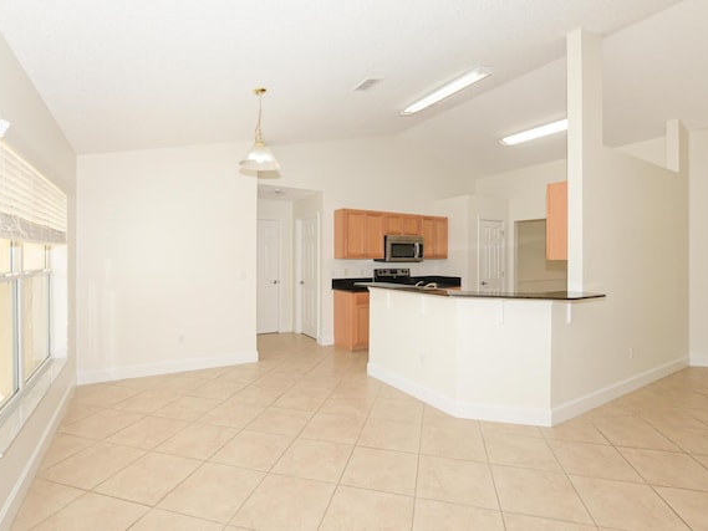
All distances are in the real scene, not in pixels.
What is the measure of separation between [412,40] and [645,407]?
3.69 metres

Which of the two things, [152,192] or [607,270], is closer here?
[607,270]

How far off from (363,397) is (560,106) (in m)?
4.08

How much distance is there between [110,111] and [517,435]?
13.0ft

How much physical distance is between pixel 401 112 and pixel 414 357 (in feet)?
9.39

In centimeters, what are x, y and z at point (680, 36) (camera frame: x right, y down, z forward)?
(280, -197, 351)

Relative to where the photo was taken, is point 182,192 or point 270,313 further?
point 270,313

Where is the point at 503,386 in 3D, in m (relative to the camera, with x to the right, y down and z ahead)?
(1.22, 0.99, 3.31)

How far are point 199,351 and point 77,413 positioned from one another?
1.50 meters

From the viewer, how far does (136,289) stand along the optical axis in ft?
14.3

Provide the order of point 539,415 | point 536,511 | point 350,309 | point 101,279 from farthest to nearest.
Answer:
point 350,309 → point 101,279 → point 539,415 → point 536,511

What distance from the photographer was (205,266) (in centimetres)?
478

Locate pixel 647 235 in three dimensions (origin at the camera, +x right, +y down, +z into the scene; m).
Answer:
(3.08, -0.31, 4.29)

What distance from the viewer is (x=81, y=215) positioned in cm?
409

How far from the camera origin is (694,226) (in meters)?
5.15

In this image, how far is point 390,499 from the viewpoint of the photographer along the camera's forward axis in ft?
7.20

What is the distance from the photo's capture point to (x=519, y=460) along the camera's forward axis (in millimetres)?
2638

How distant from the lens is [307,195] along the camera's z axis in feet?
21.0

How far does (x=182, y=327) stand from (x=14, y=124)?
2960 millimetres

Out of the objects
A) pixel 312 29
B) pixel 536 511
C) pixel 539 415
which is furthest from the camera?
pixel 539 415

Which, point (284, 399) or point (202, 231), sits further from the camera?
point (202, 231)

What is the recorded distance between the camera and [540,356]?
10.6 feet

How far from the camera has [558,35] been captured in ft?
11.0
